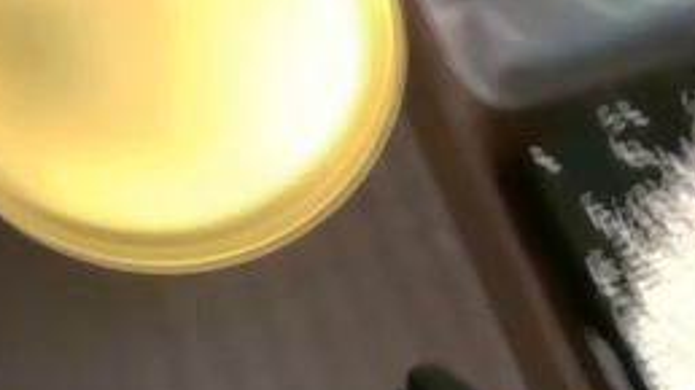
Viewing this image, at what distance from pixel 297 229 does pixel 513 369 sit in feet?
0.315

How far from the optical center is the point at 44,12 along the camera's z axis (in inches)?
12.42

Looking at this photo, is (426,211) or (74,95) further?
(426,211)

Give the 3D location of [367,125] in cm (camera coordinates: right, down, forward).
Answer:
(0.6, -2.6, 33.3)

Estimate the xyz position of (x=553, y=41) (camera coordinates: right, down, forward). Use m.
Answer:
(0.083, -0.064, 0.382)

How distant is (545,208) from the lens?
36.2cm

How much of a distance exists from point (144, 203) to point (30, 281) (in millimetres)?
49

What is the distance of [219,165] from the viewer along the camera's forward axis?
1.068 ft

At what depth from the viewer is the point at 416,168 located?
353mm

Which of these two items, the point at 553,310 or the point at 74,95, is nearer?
the point at 74,95

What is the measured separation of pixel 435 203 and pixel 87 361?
0.144m

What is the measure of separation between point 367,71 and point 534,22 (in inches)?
3.23

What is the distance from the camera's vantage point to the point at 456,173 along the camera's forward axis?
35.5 cm

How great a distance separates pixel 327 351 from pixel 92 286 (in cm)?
8.7

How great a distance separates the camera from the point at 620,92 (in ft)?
1.274

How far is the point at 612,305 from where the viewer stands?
0.365 metres

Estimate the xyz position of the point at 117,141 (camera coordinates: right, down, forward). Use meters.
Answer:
(-0.085, -0.019, 0.315)

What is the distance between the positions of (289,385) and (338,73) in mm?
118

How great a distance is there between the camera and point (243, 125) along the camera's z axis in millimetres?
332

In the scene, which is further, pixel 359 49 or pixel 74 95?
pixel 359 49

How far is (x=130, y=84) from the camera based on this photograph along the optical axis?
12.65 inches
